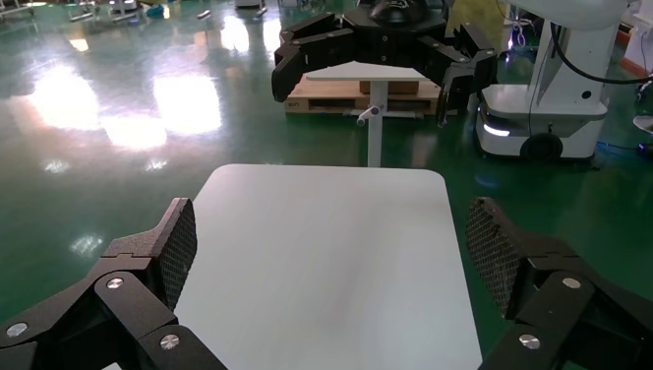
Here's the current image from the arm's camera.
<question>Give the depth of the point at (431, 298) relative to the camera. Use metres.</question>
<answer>0.698 m</answer>
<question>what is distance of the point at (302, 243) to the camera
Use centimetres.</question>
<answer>77.2 cm</answer>
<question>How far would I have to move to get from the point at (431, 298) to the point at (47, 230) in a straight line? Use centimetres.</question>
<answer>162.4 cm</answer>
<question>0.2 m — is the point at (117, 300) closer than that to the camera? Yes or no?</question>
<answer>Yes</answer>
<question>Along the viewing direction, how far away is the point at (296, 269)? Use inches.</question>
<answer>28.3 in</answer>
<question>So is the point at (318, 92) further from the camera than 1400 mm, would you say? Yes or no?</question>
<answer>Yes</answer>
